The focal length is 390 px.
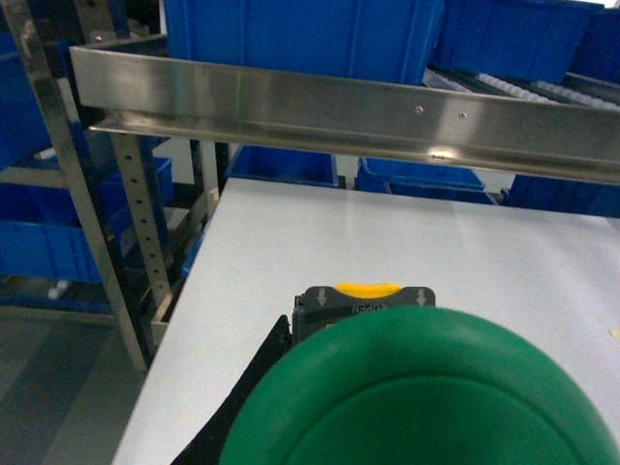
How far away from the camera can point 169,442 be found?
0.31 meters

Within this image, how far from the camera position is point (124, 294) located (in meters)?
0.91

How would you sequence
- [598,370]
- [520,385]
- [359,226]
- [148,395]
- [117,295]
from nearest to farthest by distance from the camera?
[520,385] < [148,395] < [598,370] < [359,226] < [117,295]

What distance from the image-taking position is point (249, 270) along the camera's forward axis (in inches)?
18.41

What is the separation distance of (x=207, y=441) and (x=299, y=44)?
49.1cm

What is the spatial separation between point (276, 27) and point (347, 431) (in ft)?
1.64

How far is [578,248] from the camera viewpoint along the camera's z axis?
57.2cm

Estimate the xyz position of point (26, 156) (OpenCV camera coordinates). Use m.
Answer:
(-0.531, -0.154, 0.712)

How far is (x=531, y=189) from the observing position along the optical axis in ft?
3.50

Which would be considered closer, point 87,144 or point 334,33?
point 334,33

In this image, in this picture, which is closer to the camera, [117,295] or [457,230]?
[457,230]

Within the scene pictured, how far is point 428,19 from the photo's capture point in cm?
46.4

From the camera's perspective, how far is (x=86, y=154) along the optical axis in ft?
2.29

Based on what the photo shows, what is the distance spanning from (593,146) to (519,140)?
0.10 meters

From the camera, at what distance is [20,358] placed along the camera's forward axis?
1.10 metres

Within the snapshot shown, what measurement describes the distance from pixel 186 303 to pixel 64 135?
44.0 centimetres

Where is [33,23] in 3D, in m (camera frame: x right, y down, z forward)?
(-0.400, -0.306, 0.551)

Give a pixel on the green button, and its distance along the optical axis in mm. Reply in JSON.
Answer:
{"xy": [426, 393], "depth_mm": 62}
